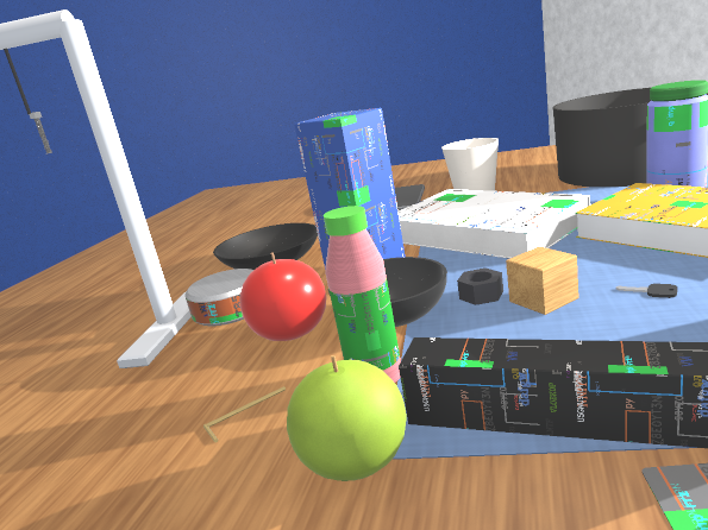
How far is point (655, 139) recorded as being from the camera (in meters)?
0.67

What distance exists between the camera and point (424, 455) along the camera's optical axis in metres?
0.34

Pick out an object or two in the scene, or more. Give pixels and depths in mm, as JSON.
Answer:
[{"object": "bowl", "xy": [267, 245], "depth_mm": 806}, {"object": "box", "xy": [351, 174], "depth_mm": 568}, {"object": "hex key", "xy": [237, 411], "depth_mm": 424}, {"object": "pot", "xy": [612, 136], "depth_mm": 780}]

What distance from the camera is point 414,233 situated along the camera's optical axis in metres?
0.71

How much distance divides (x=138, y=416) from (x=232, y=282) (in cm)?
19.5

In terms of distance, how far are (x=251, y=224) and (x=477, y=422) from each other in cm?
72.0

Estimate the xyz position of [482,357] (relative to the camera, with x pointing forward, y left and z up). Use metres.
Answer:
(0.346, -0.081, -0.058)

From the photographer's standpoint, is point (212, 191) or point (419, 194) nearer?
point (419, 194)

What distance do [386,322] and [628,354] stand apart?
0.535ft

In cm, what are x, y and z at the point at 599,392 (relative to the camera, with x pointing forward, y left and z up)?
(31.3, -14.0, -7.3)

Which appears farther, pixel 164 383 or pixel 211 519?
pixel 164 383

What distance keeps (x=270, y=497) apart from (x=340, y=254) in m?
0.16

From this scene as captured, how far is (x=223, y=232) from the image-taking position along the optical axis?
0.98m

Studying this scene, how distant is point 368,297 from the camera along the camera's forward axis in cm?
39.4

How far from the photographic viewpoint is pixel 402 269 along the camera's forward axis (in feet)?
1.87

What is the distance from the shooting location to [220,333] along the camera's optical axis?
0.57m

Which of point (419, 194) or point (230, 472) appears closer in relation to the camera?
point (230, 472)

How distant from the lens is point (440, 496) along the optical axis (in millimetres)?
308
